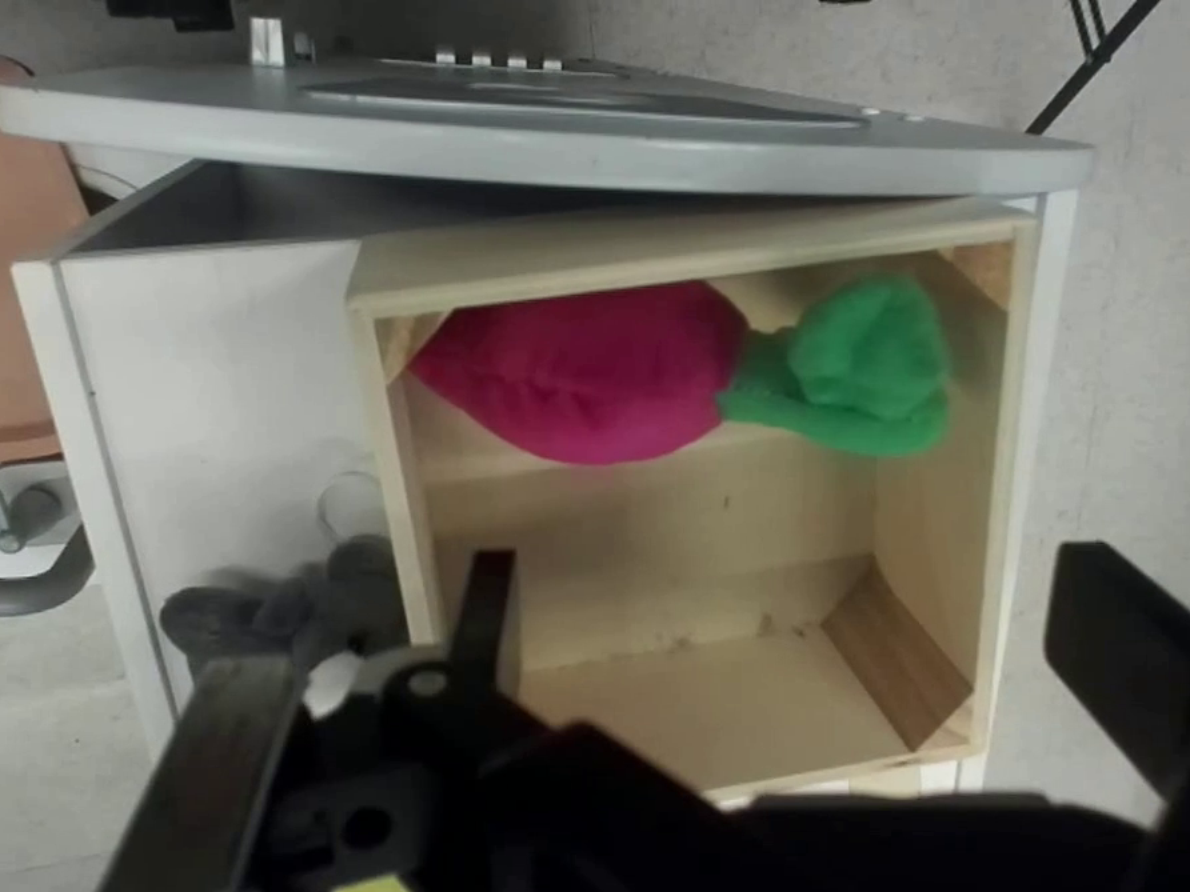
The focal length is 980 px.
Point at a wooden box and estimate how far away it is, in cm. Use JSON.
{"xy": [758, 571], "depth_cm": 27.9}
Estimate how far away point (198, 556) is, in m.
0.256
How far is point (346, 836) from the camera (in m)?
0.114
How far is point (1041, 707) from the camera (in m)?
1.357
